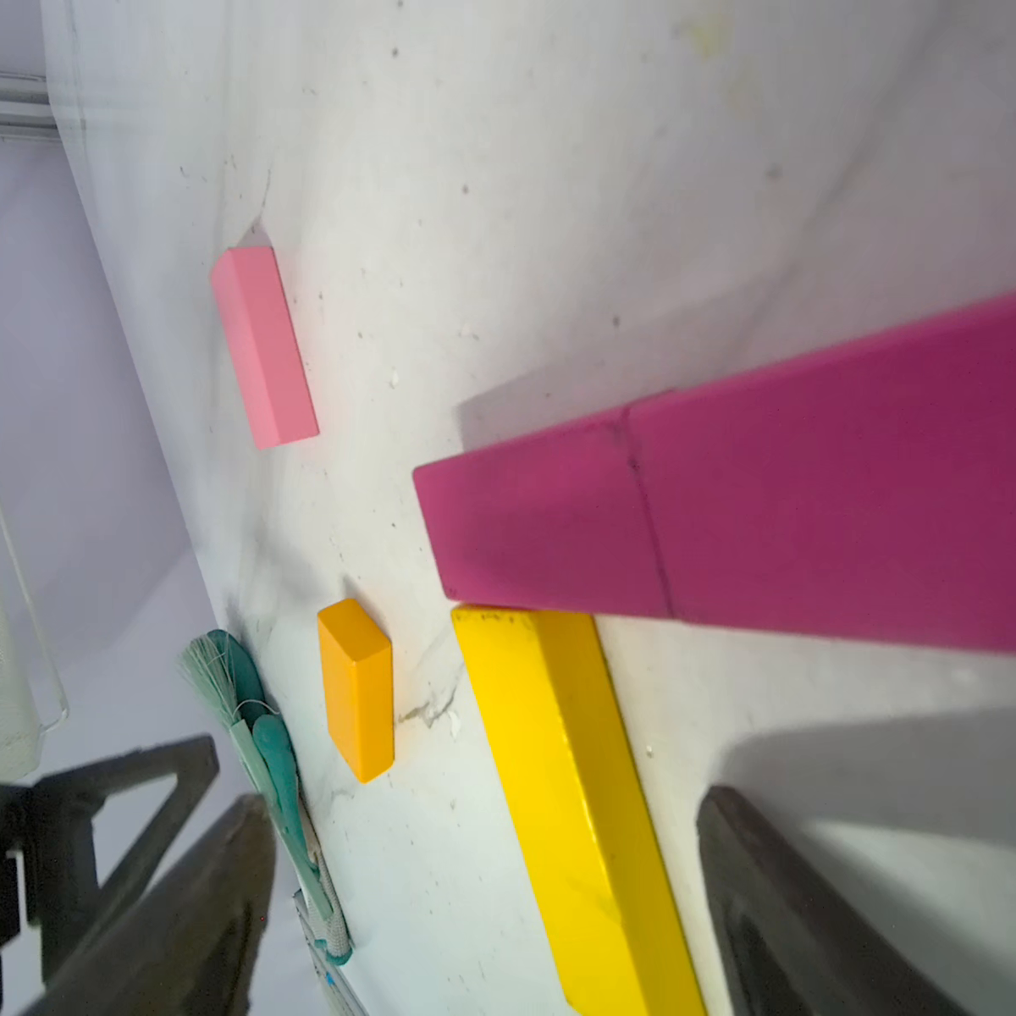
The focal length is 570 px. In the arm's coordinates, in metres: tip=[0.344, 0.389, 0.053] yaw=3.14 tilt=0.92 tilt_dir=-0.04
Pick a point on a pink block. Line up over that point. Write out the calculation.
Pink block: at (245, 280)
Where the gripper would land: (587, 747)
Gap right in the picture ≈ -0.153 m
Gap up in the picture ≈ 0.067 m
Picture right, in the arm's axes = (cos(yaw), sin(yaw)) = (cos(3.14), sin(3.14)) = (-1.000, 0.002)
Picture up, in the arm's axes = (-sin(yaw), cos(yaw)) = (-0.002, -1.000)
Move = gap right × picture right + gap up × picture up = -0.153 × (-1.000, 0.002) + 0.067 × (-0.002, -1.000) = (0.153, -0.067) m
Target = tip + move = (0.344, 0.389) + (0.153, -0.067) = (0.497, 0.322) m
Distance to move = √(0.153² + (-0.067)²) = 0.167 m
Lined up before moving (within 0.02 m)? 0.167 ≥ 0.02, so no
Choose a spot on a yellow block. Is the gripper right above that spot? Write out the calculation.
Yellow block: at (532, 654)
Where the gripper would land: (587, 747)
Gap right in the picture ≈ -0.013 m
Gap up in the picture ≈ 0.015 m
Picture right, in the arm's axes = (cos(yaw), sin(yaw)) = (cos(3.14), sin(3.14)) = (-1.000, 0.002)
Picture up, in the arm's axes = (-sin(yaw), cos(yaw)) = (-0.002, -1.000)
Move = gap right × picture right + gap up × picture up = -0.013 × (-1.000, 0.002) + 0.015 × (-0.002, -1.000) = (0.013, -0.015) m
Target = tip + move = (0.344, 0.389) + (0.013, -0.015) = (0.357, 0.374) m
Distance to move = √(0.013² + (-0.015)²) = 0.01985 m
Lined up (within 0.02 m)? 0.01985 < 0.02, so yes
